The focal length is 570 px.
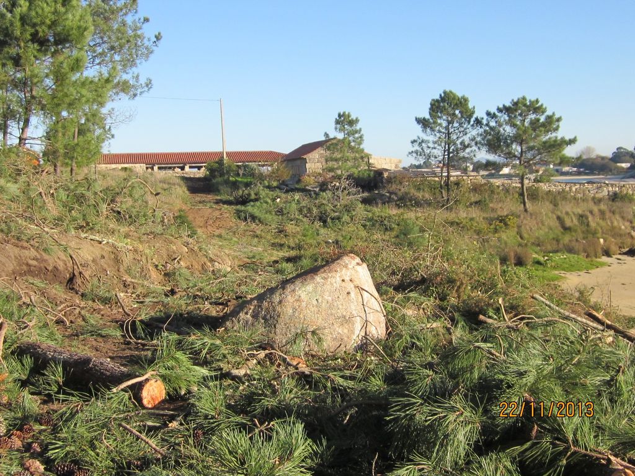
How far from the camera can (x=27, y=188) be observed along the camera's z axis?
31.6 feet

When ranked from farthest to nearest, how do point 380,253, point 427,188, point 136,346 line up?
point 427,188, point 380,253, point 136,346

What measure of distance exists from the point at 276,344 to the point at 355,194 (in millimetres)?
17519

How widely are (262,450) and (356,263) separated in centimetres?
314

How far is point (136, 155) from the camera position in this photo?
44.0m

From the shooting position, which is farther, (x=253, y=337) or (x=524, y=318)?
(x=524, y=318)

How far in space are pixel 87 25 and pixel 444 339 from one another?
32.6 feet

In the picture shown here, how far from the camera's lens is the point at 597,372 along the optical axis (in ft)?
10.8

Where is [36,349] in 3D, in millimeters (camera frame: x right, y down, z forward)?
(-2471, 978, 5016)

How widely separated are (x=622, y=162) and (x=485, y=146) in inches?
2382

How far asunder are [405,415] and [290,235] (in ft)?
43.4

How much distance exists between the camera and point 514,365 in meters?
3.39

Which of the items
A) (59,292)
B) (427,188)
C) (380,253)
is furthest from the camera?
(427,188)

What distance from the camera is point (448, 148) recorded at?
26250mm

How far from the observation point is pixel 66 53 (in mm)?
12008

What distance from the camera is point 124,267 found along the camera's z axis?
9039 mm

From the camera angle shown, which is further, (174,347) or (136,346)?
(136,346)

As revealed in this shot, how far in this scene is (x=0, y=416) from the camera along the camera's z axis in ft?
13.1

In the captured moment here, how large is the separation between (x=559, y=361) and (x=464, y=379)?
1.90 feet

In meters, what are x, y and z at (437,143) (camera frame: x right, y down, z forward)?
(5.56, -4.38, 26.45)

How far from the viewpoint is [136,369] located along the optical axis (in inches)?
177

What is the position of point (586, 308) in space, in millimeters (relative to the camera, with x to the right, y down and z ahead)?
(3730, 974, 7902)
